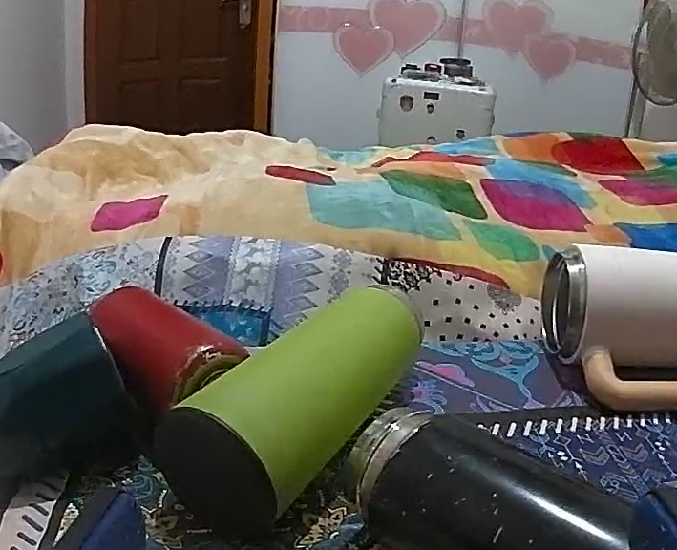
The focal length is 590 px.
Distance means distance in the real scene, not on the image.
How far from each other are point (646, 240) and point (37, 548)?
2.768 ft

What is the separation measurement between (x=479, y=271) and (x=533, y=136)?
0.660 meters

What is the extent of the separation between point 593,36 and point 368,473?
233.7 centimetres

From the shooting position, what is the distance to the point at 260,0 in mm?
1952

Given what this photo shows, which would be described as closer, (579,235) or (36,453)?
(36,453)

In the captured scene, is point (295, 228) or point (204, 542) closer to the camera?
point (204, 542)

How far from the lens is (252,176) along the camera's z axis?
72.3 centimetres

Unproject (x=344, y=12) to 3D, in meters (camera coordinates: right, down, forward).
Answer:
(0.006, -0.970, 2.023)

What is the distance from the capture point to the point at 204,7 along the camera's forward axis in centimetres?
249.1

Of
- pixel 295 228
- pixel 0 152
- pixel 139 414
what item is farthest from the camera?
pixel 0 152

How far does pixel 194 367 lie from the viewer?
0.279 metres

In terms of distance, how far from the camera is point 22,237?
2.176 ft

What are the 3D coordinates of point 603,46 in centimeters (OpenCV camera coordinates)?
(104.3, -94.7, 207.3)

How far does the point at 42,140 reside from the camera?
2330 mm

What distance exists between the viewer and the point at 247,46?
8.437 feet

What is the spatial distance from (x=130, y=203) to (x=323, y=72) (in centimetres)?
158.2

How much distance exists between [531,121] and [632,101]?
42.8cm

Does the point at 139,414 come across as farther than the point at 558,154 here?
No

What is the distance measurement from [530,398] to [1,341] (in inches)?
21.82

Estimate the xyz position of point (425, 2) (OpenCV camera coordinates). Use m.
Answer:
(0.303, -1.023, 2.012)

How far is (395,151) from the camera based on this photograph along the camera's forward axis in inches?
45.91

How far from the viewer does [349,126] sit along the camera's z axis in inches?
86.03

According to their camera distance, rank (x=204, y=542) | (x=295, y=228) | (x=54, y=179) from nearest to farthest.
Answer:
(x=204, y=542), (x=295, y=228), (x=54, y=179)
